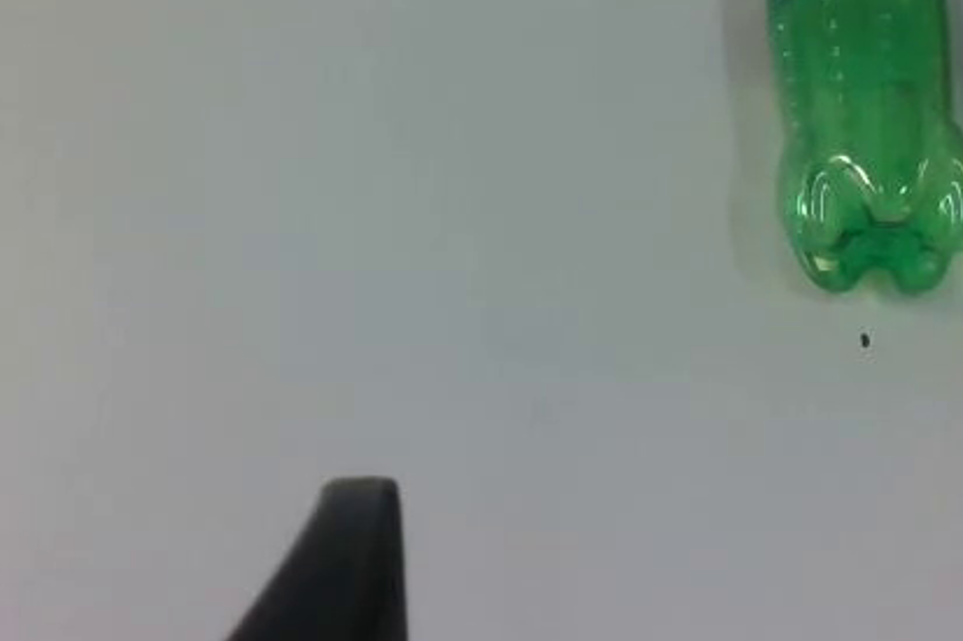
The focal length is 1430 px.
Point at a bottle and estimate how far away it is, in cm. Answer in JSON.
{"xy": [877, 180], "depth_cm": 44.4}
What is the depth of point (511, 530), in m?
0.427
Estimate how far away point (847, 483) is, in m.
0.429
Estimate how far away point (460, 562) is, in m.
0.421
